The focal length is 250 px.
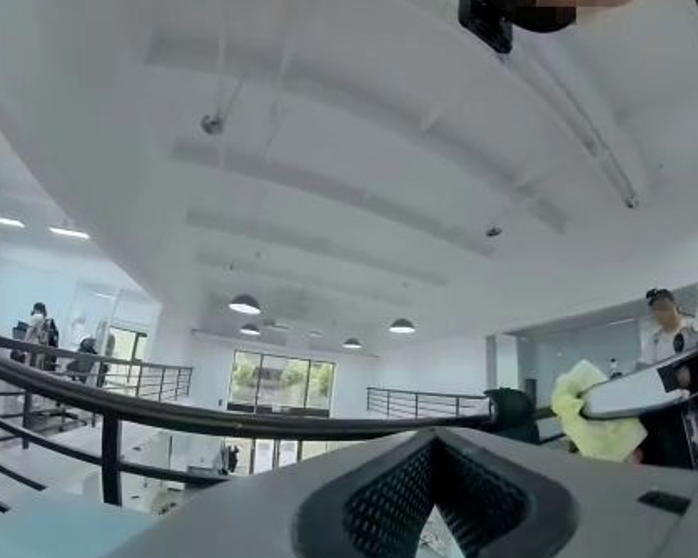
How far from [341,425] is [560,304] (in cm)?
412.1

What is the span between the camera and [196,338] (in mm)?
6777

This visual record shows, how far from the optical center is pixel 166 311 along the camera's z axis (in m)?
4.693

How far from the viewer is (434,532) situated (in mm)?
431

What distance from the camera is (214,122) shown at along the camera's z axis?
5.901 ft

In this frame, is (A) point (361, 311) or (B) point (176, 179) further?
(A) point (361, 311)

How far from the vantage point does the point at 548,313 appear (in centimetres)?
331.8

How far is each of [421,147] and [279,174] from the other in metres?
2.026

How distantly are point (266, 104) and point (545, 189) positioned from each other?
3.725m

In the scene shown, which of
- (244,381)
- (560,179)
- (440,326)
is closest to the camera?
(560,179)

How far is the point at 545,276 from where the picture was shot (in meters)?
3.559

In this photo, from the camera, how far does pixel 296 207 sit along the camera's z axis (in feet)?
13.603

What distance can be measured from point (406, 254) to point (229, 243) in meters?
3.619

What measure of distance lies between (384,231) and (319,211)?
1.199m

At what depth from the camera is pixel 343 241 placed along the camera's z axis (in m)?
4.895

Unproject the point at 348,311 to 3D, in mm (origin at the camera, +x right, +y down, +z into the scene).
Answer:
(-33, 958, 7308)

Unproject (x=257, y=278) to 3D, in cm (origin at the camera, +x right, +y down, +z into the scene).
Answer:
(-220.9, -4.2, 596.5)

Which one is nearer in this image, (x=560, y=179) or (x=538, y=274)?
(x=560, y=179)

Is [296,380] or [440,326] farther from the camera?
[296,380]

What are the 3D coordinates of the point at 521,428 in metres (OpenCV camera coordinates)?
(0.808, 0.695, 0.879)

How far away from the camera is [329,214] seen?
4235 mm

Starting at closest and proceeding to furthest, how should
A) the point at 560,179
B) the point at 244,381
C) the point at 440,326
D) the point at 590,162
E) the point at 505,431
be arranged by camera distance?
the point at 505,431 < the point at 590,162 < the point at 560,179 < the point at 440,326 < the point at 244,381

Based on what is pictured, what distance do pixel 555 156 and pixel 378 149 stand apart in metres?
2.210
